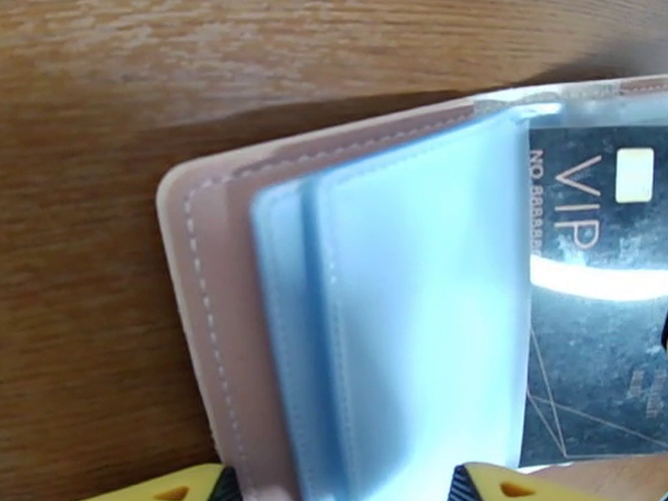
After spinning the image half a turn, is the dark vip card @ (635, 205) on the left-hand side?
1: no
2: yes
2
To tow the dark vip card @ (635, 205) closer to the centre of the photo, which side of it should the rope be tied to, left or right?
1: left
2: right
1
